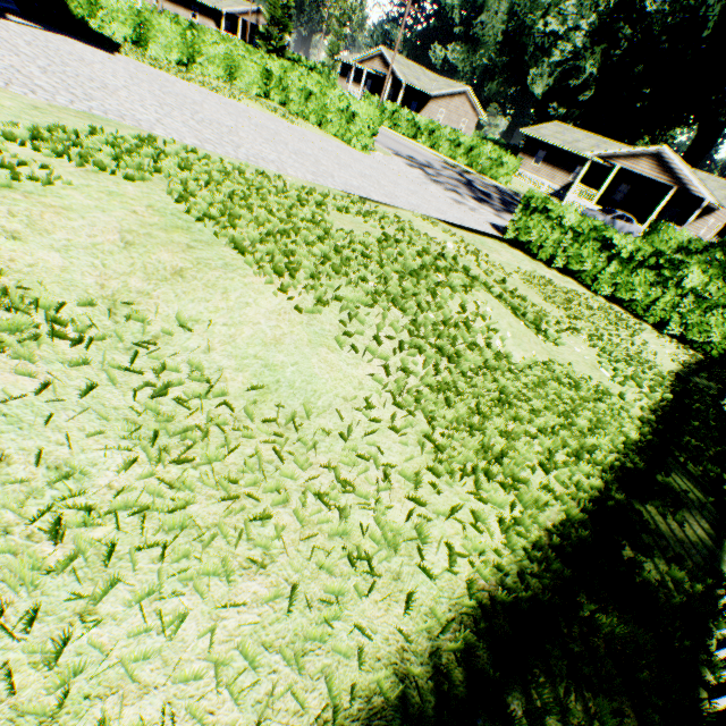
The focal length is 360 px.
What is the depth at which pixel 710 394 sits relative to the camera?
7.58 meters

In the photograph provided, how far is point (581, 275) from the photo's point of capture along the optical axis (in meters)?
12.0

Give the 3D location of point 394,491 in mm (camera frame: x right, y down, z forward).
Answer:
(182, 751, 2117)

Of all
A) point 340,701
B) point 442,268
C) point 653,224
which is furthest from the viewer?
point 653,224

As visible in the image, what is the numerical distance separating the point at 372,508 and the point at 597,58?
64870 mm

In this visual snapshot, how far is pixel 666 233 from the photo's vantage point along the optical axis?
76.0 ft

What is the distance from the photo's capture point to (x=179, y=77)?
13352mm

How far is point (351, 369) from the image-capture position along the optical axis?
2643mm

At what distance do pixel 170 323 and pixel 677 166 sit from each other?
135ft

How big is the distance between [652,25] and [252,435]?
6226 cm

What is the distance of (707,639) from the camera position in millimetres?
2115

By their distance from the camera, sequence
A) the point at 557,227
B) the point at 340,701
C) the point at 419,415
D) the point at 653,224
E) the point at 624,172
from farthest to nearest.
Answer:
1. the point at 624,172
2. the point at 653,224
3. the point at 557,227
4. the point at 419,415
5. the point at 340,701

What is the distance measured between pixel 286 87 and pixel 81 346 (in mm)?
26642

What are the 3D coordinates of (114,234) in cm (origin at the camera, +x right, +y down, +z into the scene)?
(-172, -89, 250)

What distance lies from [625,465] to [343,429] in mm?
2645

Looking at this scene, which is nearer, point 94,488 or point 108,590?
point 108,590

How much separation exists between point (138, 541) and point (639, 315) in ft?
46.1

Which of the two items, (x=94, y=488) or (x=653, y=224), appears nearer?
(x=94, y=488)

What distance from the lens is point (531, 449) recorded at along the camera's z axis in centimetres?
280

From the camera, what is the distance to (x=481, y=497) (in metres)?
2.21

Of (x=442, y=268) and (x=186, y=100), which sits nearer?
(x=442, y=268)

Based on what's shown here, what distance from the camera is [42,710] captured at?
1049mm

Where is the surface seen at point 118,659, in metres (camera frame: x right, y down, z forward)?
(-0.81, 0.99, 1.21)
